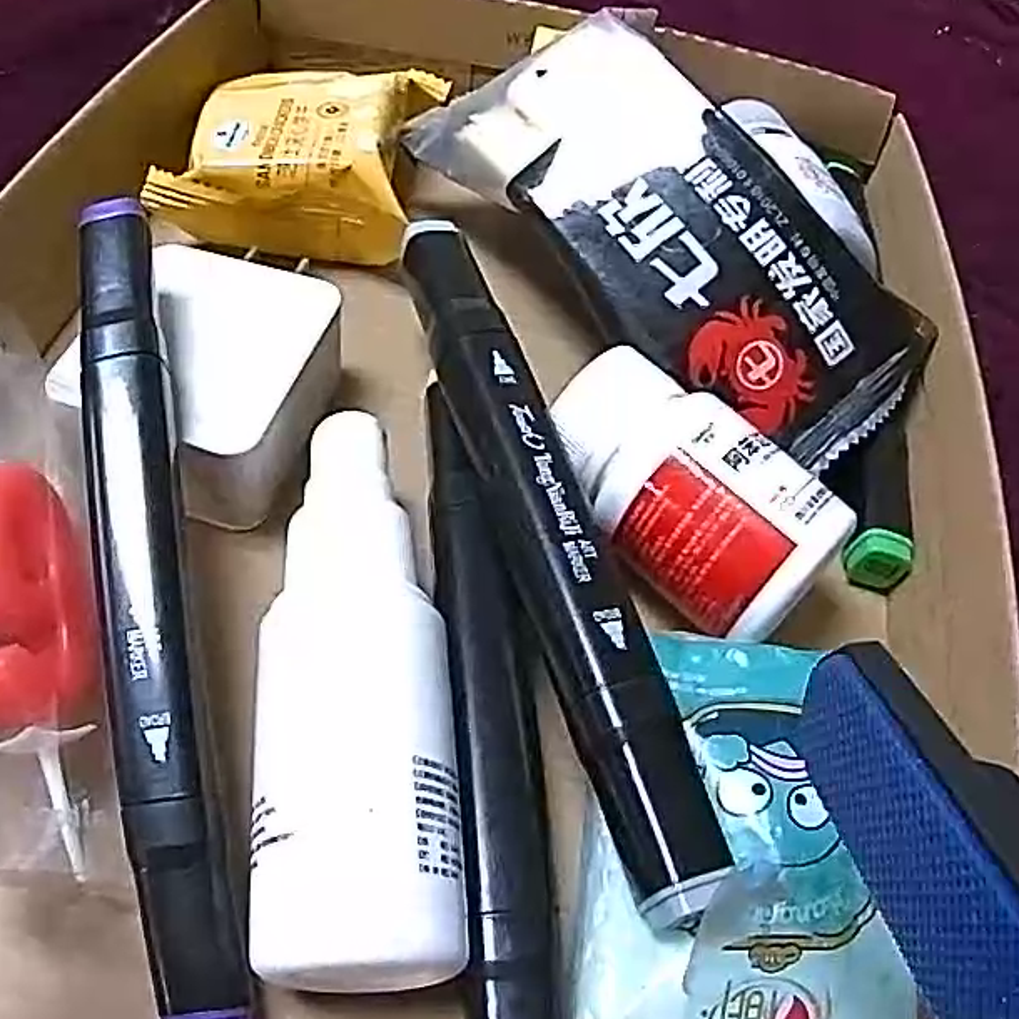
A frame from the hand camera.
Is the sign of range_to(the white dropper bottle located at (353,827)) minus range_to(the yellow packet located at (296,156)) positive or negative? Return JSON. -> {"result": "negative"}
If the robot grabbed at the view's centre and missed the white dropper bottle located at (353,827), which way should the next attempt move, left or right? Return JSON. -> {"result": "left"}
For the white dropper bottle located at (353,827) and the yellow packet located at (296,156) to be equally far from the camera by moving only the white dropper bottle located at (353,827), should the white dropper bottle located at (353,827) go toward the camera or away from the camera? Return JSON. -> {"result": "away from the camera"}
